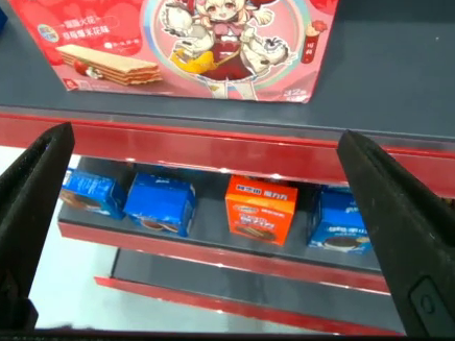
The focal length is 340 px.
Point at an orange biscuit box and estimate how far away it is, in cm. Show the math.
Position in the image: (260, 201)
Edge pixels: (227, 203), (292, 217)
Size in the image = √((292 − 227)² + (217 − 203)²) = 66 px
True size ≈ 9.9 cm
Distance = focal length × true size ÷ size in the image = 340 × 9.9 ÷ 66 = 51.0 cm
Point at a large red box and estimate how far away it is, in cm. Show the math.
Position in the image: (191, 31)
Edge pixels: (31, 33), (328, 33)
Size in the image = 328 − 31 = 297 px
True size ≈ 22.1 cm
Distance = focal length × true size ÷ size in the image = 340 × 22.1 ÷ 297 = 25.3 cm
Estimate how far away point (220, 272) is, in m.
1.035
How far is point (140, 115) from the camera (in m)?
0.304
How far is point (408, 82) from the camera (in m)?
0.278
